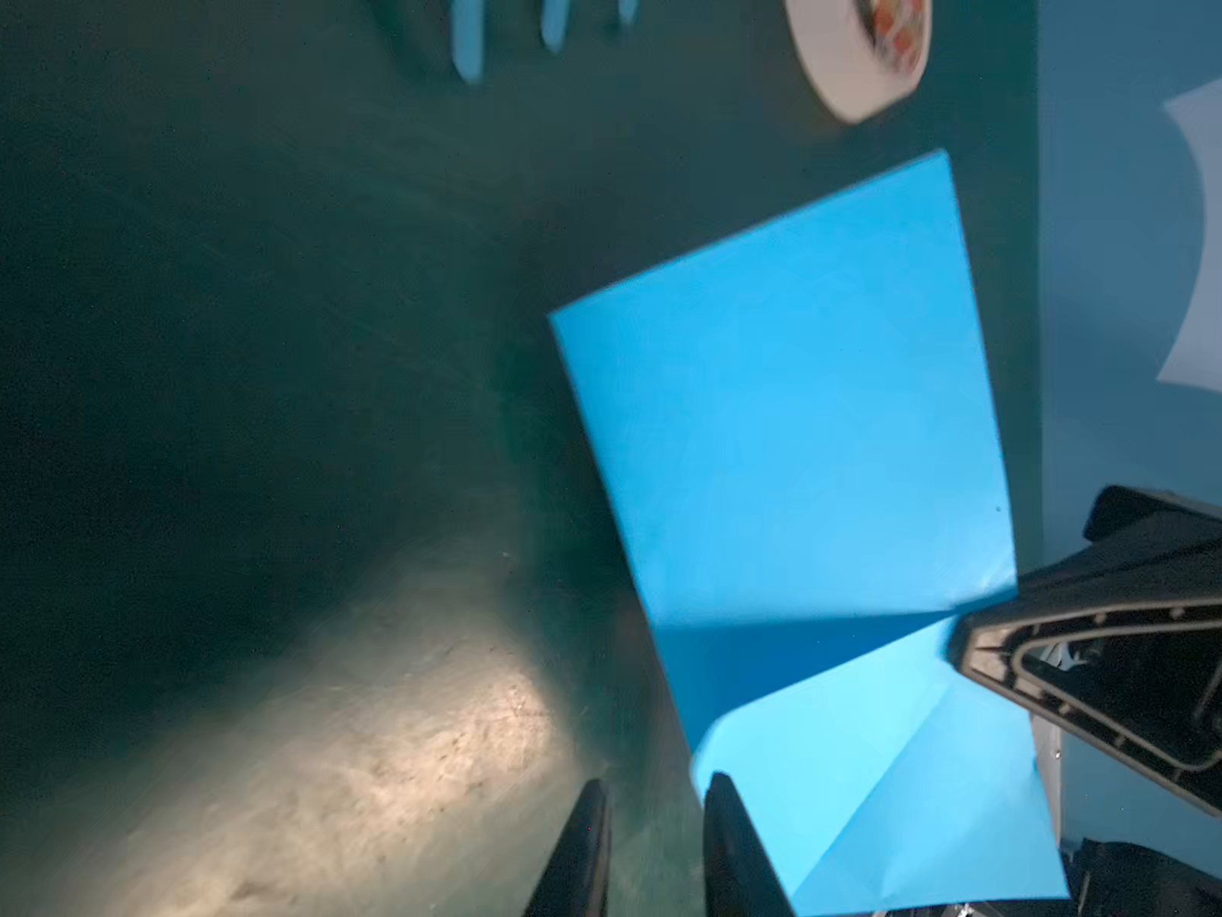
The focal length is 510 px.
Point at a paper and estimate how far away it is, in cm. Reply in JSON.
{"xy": [780, 367], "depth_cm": 12.0}
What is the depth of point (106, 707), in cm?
10.3
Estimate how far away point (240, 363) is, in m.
0.113
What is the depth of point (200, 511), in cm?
11.0
